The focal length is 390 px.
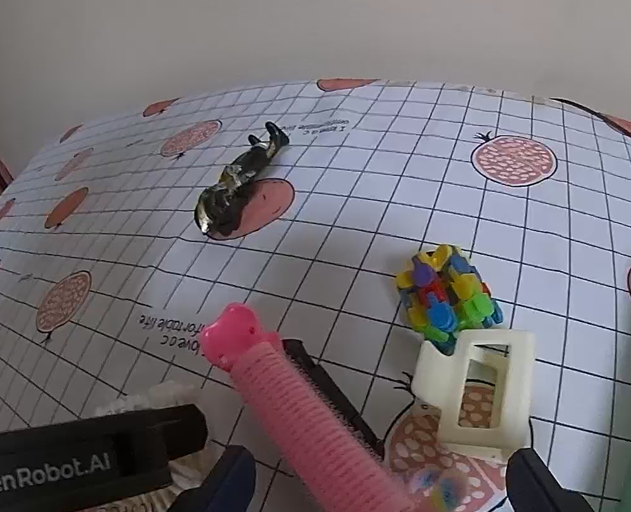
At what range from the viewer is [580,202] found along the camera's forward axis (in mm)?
220

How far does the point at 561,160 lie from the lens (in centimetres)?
25.2

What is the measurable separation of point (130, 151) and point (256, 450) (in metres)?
0.420

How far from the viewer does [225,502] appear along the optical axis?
3.15 inches

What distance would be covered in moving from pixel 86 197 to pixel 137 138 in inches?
4.35

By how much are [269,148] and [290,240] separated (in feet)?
0.249

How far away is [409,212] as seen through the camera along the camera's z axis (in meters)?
0.244

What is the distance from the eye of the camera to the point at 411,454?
14.8cm

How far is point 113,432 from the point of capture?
8.9 cm

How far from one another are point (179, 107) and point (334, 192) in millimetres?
343

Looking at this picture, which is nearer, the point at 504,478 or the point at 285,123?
the point at 504,478

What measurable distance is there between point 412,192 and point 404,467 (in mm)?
176

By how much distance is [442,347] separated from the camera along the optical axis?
0.162 metres

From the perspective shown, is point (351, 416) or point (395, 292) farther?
point (395, 292)

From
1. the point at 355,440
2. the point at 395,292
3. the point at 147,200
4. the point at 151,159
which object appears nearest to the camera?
the point at 355,440

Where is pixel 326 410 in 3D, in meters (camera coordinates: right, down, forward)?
(0.003, 0.051, 0.123)

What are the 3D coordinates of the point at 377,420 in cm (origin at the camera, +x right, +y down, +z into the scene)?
(2.7, 7.3, 16.2)

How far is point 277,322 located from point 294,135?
19.9 centimetres

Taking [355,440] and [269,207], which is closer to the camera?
[355,440]

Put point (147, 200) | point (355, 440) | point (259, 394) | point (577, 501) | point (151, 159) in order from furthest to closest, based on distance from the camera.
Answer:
point (151, 159) > point (147, 200) > point (259, 394) > point (355, 440) > point (577, 501)

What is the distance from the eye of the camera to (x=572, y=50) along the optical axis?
29.4cm

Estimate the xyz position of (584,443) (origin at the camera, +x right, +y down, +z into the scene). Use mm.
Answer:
(117, 77, 127)

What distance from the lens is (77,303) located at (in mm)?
283
